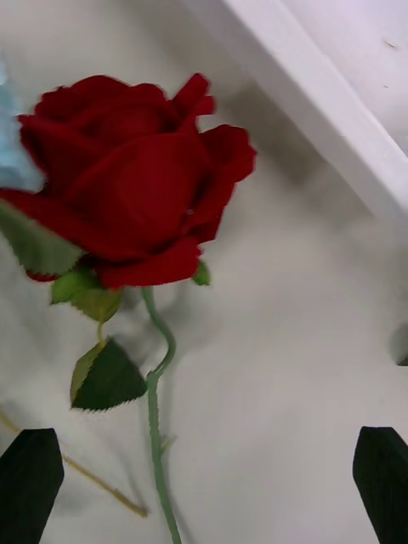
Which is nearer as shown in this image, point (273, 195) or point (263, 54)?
point (263, 54)

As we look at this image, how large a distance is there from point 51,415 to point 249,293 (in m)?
0.15

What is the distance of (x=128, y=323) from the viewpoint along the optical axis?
186 mm

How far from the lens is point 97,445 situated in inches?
8.56

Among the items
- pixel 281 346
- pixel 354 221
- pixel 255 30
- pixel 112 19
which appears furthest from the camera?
pixel 281 346

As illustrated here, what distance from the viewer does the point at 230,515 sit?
23.3 cm

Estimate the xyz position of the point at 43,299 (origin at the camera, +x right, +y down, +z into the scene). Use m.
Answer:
(-0.086, 0.015, 0.184)

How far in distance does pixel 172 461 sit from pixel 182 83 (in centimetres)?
22.0

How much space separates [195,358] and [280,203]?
9.7cm

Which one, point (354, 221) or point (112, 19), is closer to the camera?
point (112, 19)

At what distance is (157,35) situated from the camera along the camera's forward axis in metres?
0.14

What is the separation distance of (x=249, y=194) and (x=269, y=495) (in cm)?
20.1

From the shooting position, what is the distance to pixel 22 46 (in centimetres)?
14.3

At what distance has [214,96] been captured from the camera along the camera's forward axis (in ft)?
0.48

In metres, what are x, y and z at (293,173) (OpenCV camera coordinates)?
(0.044, -0.047, 0.156)

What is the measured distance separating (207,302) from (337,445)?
12.7 centimetres

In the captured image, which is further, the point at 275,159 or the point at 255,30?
the point at 275,159

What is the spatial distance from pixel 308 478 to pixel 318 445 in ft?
0.09

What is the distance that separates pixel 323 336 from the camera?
0.601ft

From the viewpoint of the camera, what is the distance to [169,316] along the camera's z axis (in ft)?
0.60

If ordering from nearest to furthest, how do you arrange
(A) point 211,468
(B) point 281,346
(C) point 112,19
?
(C) point 112,19 < (B) point 281,346 < (A) point 211,468

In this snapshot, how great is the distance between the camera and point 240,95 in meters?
0.15

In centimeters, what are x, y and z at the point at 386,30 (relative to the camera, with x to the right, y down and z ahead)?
(7.1, -9.3, 12.7)
